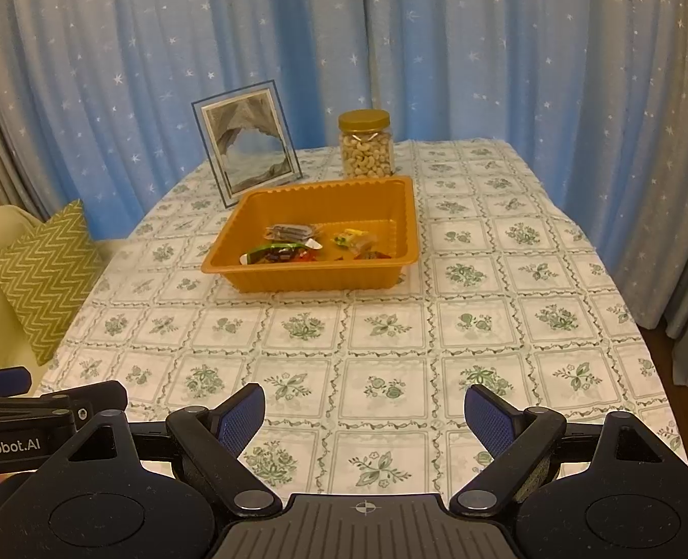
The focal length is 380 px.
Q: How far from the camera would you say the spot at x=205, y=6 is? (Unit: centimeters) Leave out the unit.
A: 73.0
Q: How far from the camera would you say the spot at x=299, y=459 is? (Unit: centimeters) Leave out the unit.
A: 31.3
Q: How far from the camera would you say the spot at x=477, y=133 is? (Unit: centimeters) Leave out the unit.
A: 87.4
